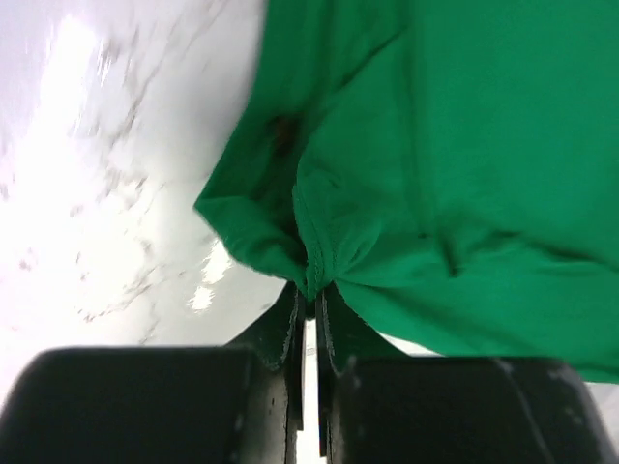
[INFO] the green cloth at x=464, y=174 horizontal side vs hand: right
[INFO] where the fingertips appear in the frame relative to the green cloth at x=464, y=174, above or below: below
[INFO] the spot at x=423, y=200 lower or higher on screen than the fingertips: higher
